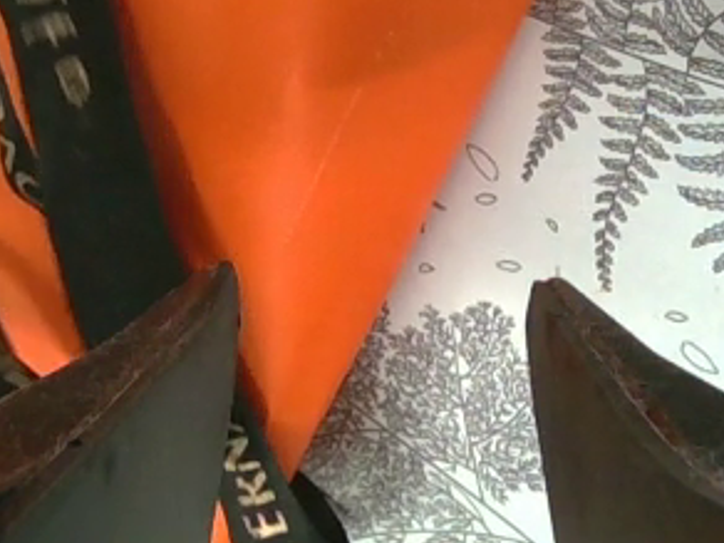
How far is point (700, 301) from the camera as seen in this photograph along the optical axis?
0.629ft

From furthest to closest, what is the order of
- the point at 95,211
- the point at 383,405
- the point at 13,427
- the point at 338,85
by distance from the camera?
the point at 383,405 → the point at 95,211 → the point at 338,85 → the point at 13,427

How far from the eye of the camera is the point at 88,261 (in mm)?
202

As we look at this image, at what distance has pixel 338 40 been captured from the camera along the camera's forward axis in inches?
6.77

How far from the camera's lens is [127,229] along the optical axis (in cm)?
19.7

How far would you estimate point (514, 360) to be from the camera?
0.221 m

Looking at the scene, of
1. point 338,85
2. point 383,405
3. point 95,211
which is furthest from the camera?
point 383,405

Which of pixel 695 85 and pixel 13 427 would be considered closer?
pixel 13 427

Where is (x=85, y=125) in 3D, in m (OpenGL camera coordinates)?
(-0.054, 0.029, -0.191)

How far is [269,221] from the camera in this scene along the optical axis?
193 millimetres

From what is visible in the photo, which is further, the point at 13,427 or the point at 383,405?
the point at 383,405

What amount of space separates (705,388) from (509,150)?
113 mm

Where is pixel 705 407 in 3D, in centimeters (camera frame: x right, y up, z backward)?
(3.3, -1.3, -9.4)

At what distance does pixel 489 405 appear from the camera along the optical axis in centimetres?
22.9

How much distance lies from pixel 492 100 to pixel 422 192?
26mm

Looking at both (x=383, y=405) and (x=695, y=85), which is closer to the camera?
(x=695, y=85)

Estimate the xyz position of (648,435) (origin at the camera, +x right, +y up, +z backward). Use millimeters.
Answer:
(25, -14, -86)

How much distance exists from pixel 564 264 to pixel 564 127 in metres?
0.029

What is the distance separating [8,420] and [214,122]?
10.5 centimetres

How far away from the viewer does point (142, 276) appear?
20.0 cm

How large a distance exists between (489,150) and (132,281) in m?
0.079

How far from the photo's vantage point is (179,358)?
4.30 inches

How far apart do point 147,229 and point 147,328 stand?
0.268 feet
